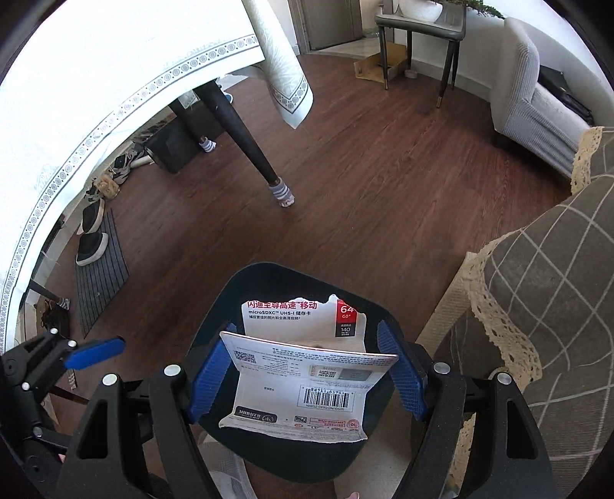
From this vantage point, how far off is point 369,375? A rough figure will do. 10 cm.
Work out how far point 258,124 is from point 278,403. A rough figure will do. 109 cm.
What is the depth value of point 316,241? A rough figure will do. 61 cm.
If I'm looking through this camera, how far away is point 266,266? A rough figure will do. 28 cm.
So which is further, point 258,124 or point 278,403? Point 258,124.
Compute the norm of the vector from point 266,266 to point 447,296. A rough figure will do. 42 cm.
